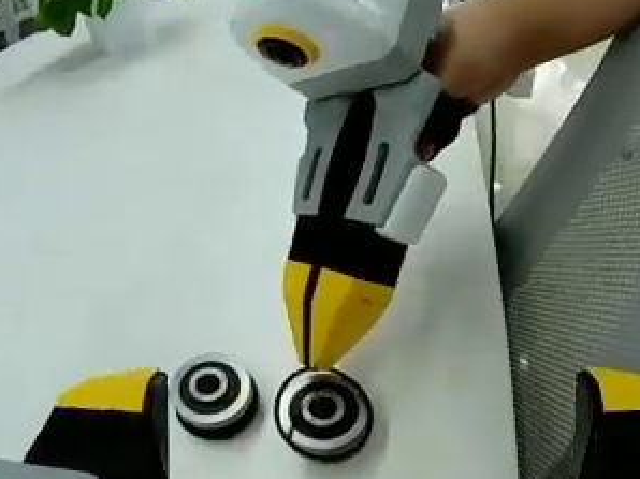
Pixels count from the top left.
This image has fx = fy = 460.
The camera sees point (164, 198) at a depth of 14.4 inches.
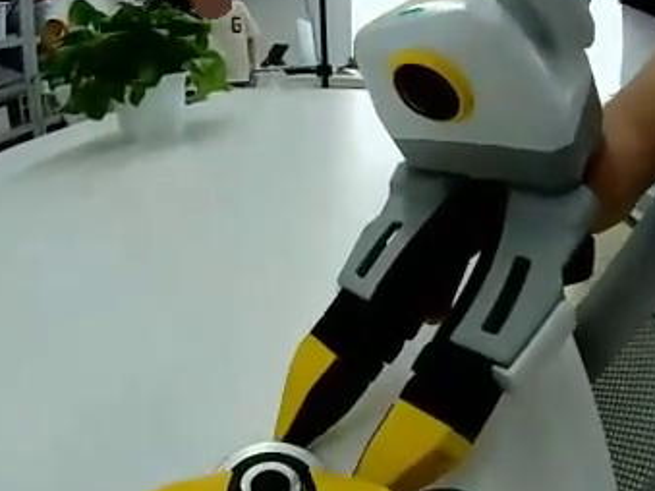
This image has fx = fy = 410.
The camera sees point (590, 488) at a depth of 5.0 inches.
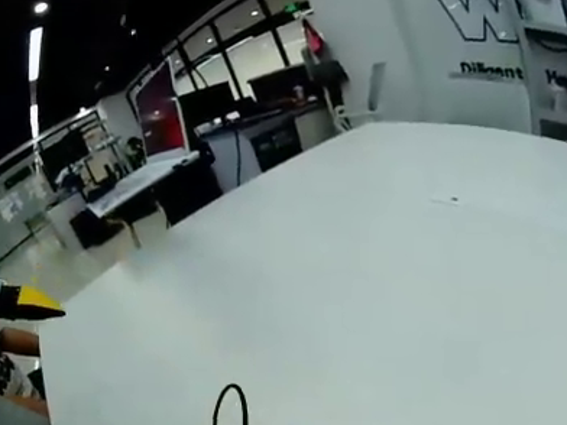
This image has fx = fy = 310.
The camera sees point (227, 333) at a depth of 11.3 inches.
